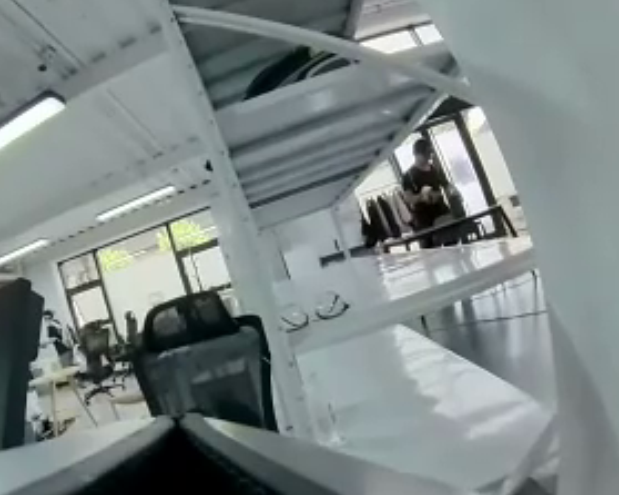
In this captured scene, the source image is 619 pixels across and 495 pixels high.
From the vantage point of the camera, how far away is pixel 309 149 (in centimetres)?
103.6

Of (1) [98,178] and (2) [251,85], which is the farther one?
(1) [98,178]

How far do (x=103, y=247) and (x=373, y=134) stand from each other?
4.12 m

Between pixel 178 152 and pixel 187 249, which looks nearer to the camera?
pixel 178 152

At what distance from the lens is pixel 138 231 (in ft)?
13.40

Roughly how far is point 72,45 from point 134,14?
470mm

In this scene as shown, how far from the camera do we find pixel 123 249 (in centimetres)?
400.7

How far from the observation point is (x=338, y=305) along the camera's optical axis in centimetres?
63.5

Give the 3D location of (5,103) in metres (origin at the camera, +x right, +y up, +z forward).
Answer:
(-2.138, 1.144, 1.679)

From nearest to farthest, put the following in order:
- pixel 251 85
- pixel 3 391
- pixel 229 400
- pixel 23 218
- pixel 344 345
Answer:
pixel 3 391 < pixel 251 85 < pixel 229 400 < pixel 344 345 < pixel 23 218

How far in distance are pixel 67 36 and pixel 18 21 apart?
13.58 inches

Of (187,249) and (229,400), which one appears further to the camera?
(187,249)

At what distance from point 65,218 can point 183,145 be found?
1871 mm

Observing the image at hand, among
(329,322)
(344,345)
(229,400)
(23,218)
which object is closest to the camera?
(329,322)

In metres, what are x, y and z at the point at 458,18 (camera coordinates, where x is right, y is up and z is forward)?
(0.257, 0.351, 0.494)

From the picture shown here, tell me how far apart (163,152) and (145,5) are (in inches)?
86.66

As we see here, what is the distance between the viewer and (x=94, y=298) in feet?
12.54

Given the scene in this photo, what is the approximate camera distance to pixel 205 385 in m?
1.07

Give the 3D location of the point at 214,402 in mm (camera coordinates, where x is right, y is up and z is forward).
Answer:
(-303, -542, 1061)

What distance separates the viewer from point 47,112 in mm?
1602

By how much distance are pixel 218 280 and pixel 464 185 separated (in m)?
4.21

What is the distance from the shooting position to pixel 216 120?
577 millimetres

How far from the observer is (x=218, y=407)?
1.06 m
